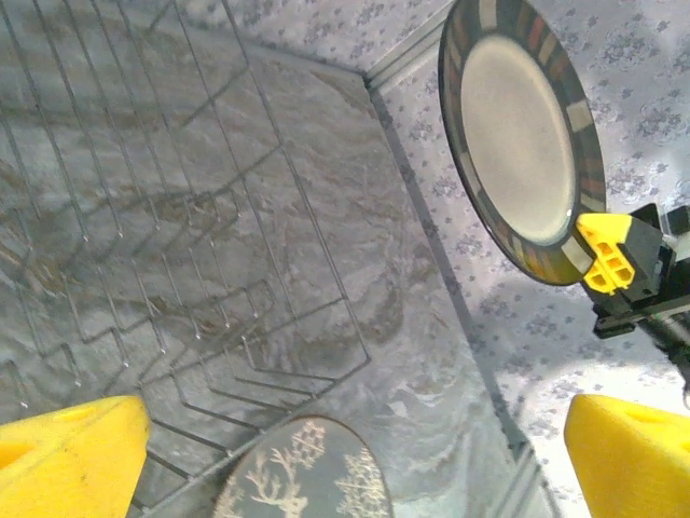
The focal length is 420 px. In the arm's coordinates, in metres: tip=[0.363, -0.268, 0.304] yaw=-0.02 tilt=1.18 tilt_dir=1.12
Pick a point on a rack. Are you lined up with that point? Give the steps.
Rack: at (163, 271)
Going straight down, the gripper lands at: (40, 481)
Gap right in the picture: about 0.038 m
Gap up in the picture: about 0.167 m
Picture right, in the arm's axes = (cos(yaw), sin(yaw)) = (cos(-0.02), sin(-0.02)) = (1.000, -0.020)
Picture up, in the arm's axes = (-sin(yaw), cos(yaw)) = (0.020, 1.000)
Move = gap right * picture right + gap up * picture up = 0.038 * (1.000, -0.020) + 0.167 * (0.020, 1.000) = (0.041, 0.166) m
Goal = tip + move = (0.363, -0.268) + (0.041, 0.166) = (0.404, -0.102) m
Distance to move = sqrt(0.041^2 + 0.166^2) = 0.171 m
Lined up (within 0.02 m)? 0.171 >= 0.02, so no
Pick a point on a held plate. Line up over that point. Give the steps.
Held plate: at (523, 134)
Going straight down, the gripper lands at: (40, 481)
Gap right in the picture: about 0.190 m
Gap up in the picture: about 0.241 m
Picture right, in the arm's axes = (cos(yaw), sin(yaw)) = (cos(-0.02), sin(-0.02)) = (1.000, -0.020)
Picture up, in the arm's axes = (-sin(yaw), cos(yaw)) = (0.020, 1.000)
Move = gap right * picture right + gap up * picture up = 0.190 * (1.000, -0.020) + 0.241 * (0.020, 1.000) = (0.195, 0.237) m
Goal = tip + move = (0.363, -0.268) + (0.195, 0.237) = (0.558, -0.031) m
Distance to move = sqrt(0.195^2 + 0.237^2) = 0.307 m
Lined up to begin with (within 0.02 m)? 0.307 >= 0.02, so no
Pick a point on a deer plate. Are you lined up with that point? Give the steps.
Deer plate: at (303, 479)
Going straight down, the gripper lands at: (40, 481)
Gap right in the picture: about 0.211 m
Gap up in the picture: about 0.012 m
Picture right, in the arm's axes = (cos(yaw), sin(yaw)) = (cos(-0.02), sin(-0.02)) = (1.000, -0.020)
Picture up, in the arm's axes = (-sin(yaw), cos(yaw)) = (0.020, 1.000)
Move = gap right * picture right + gap up * picture up = 0.211 * (1.000, -0.020) + 0.012 * (0.020, 1.000) = (0.211, 0.008) m
Goal = tip + move = (0.363, -0.268) + (0.211, 0.008) = (0.574, -0.260) m
Distance to move = sqrt(0.211^2 + 0.008^2) = 0.211 m
Lined up (within 0.02 m)? 0.211 >= 0.02, so no
